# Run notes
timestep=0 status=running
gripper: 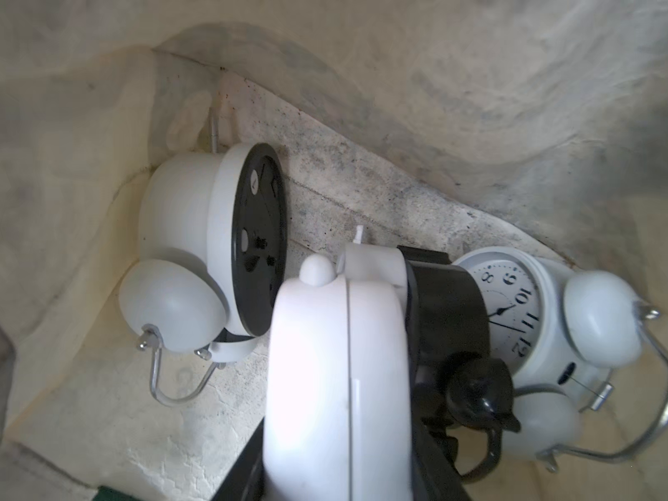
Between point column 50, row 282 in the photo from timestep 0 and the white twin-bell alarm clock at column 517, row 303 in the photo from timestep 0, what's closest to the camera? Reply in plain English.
The closer one is point column 50, row 282 in the photo from timestep 0.
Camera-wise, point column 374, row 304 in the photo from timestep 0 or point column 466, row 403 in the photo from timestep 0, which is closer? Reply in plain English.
Point column 374, row 304 in the photo from timestep 0 is nearer.
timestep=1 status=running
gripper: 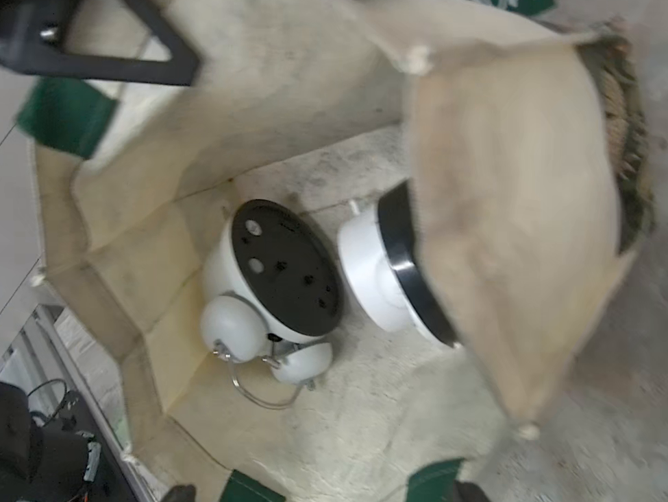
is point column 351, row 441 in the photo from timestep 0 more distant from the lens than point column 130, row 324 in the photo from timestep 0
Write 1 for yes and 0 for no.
0
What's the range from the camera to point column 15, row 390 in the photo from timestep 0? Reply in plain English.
Around 3.4 in.
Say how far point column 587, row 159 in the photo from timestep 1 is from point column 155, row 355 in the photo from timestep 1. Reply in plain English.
Straight line: 10.6 in.
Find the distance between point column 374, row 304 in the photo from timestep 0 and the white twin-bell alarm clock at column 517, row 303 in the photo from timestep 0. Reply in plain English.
Close to 5.8 in.
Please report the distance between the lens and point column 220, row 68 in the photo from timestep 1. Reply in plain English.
Its depth is about 9.7 in.
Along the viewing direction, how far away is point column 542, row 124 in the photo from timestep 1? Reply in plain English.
Estimated at 7.4 in.
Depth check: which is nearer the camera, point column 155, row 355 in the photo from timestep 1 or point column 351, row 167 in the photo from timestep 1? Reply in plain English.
That would be point column 155, row 355 in the photo from timestep 1.
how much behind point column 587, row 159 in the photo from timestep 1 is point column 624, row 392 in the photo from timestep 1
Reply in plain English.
Approximately 2.4 in.
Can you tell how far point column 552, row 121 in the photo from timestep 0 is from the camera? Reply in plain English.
Somewhere near 4.4 in.
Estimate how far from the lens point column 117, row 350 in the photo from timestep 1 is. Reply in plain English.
It's 10.8 in away.
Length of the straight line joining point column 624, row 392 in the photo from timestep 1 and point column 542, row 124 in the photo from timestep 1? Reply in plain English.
It's about 6.6 in.
